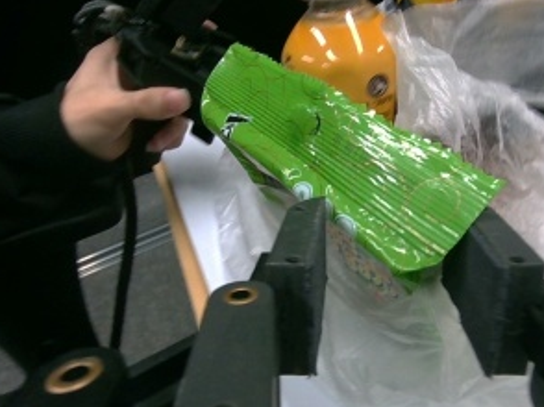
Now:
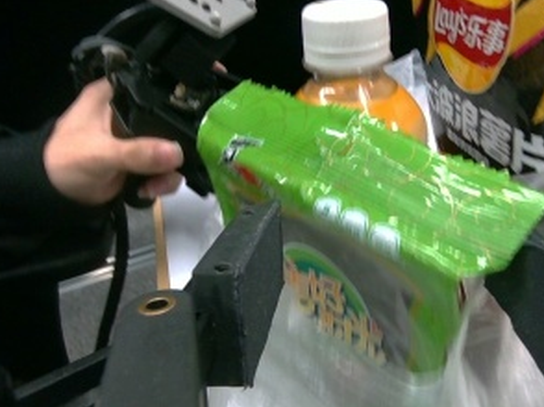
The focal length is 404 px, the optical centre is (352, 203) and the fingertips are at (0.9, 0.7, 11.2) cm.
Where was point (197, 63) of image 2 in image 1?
[194, 14]
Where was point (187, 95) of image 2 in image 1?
[187, 47]
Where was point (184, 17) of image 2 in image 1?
out of view
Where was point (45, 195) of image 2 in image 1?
[66, 148]
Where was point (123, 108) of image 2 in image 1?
[129, 63]
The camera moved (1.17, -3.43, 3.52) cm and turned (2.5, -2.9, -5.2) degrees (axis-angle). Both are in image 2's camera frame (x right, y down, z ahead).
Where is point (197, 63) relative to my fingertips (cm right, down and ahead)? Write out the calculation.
In image 1: (194, 14)
Lens distortion: small
Corrected for the turn = (194, 14) rotated by (-2.5, 2.9, 5.2) degrees = (236, 26)
Disparity in x = 236 - 197 = 39 px
Pixels from centre = 236 - 352 = -116 px
Depth = (focal length * move right - pixels from centre * move ahead) / disparity = (404 * 1.17 - (-116) * 3.52) / 39 = (472.68 - (-408.32)) / 39 = 881 / 39 = 22.6 cm
Right of the camera = (x - centre x) * depth / focal length = (197 - 352) * 22.6 / 404 = -8.7 cm
Down from the camera = (y - centre y) * depth / focal length = (63 - 203) * 22.6 / 404 = -7.8 cm
From the fingertips = (right, down, depth) - fingertips = (-8.7, -7.8, 22.6) - (0.9, 0.7, 11.2) = (-9.6, -8.5, 11.4) cm
If I closed now, would that point be between the fingertips? no
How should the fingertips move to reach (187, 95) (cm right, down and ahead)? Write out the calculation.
In image 1: (187, 47)
Lens distortion: small
Corrected for the turn = (187, 47) rotated by (-2.5, 2.9, 5.2) degrees = (226, 57)
Disparity in x = 226 - 187 = 39 px
Pixels from centre = 226 - 352 = -126 px
Depth = (focal length * move right - pixels from centre * move ahead) / disparity = (404 * 1.17 - (-126) * 3.52) / 39 = (472.68 - (-443.52)) / 39 = 916.2 / 39 = 23.5 cm
Right of the camera = (x - centre x) * depth / focal length = (187 - 352) * 23.5 / 404 = -9.6 cm
Down from the camera = (y - centre y) * depth / focal length = (95 - 203) * 23.5 / 404 = -6.3 cm
From the fingertips = (right, down, depth) - fingertips = (-9.6, -6.3, 23.5) - (0.9, 0.7, 11.2) = (-10.5, -7.0, 12.3) cm
If I closed now, would that point be between the fingertips? no
